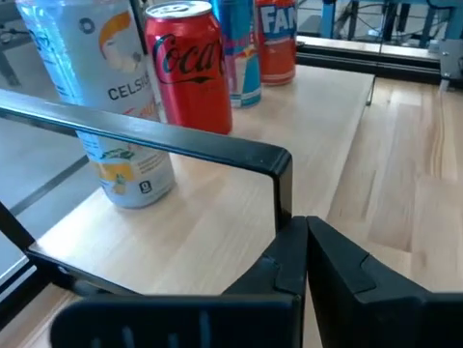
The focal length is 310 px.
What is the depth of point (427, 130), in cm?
42.5
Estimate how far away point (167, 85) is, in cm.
25.8
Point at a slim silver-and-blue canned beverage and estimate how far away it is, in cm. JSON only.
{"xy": [238, 58], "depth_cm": 33.9}
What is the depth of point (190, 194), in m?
0.263
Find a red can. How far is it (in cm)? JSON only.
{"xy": [182, 27], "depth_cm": 23.5}
